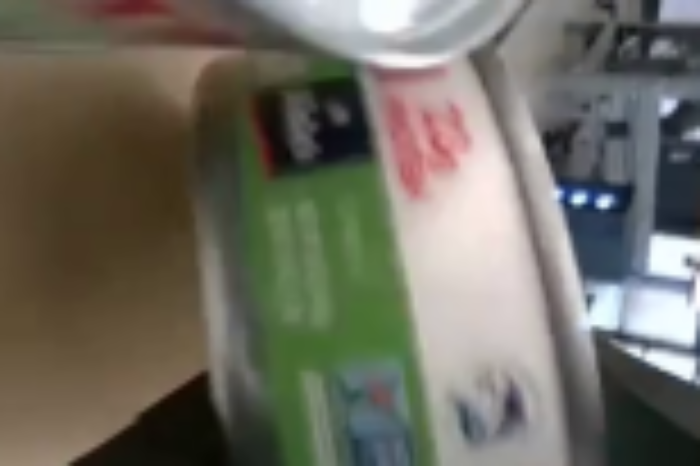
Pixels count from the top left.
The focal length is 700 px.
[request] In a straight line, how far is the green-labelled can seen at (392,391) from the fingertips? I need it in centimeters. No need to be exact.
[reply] 5 cm
